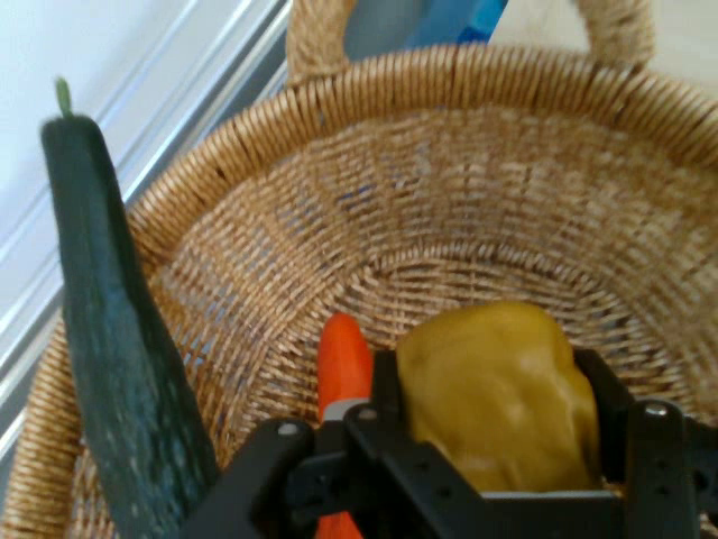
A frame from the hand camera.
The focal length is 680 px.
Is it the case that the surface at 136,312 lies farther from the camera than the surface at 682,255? No.
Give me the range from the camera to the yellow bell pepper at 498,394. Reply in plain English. The camera is 14.5cm from the yellow bell pepper at 498,394.
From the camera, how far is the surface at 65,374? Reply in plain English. Depth: 22.2cm.
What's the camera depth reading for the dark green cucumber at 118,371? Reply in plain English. It's roughly 19.2cm from the lens.
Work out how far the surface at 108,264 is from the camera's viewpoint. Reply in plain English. Maybe 19.6cm.
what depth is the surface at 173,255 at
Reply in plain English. Roughly 24.3cm from the viewpoint.
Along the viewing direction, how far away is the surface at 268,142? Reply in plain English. 23.4cm, roughly.
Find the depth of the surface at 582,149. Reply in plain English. Somewhere near 22.5cm.
